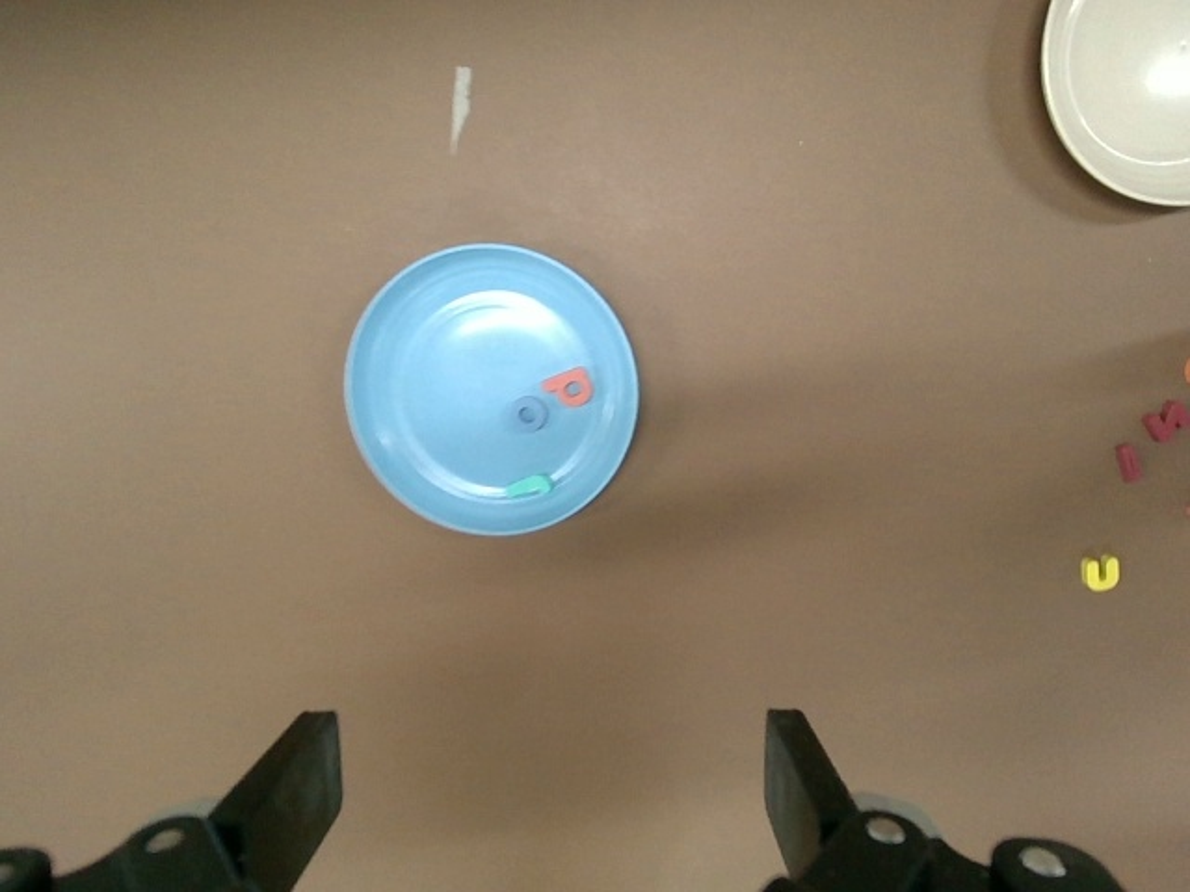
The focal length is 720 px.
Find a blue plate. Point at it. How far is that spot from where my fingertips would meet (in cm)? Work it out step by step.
Where the fingertips would meet: at (555, 726), depth ≈ 16.4 cm
Blue plate: at (493, 391), depth ≈ 50.2 cm
Ahead = object depth - fingertip depth = 50.2 - 16.4 = 33.8 cm
Right of the fingertips ≈ -6.4 cm
Down from the fingertips ≈ -10.6 cm
Straight-line distance = √(ahead² + right² + down²) = √(33.8² + (-6.4)² + (-10.6)²) = 36.0 cm
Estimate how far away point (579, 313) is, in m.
0.485
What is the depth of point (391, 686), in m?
0.559
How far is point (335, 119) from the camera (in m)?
0.473
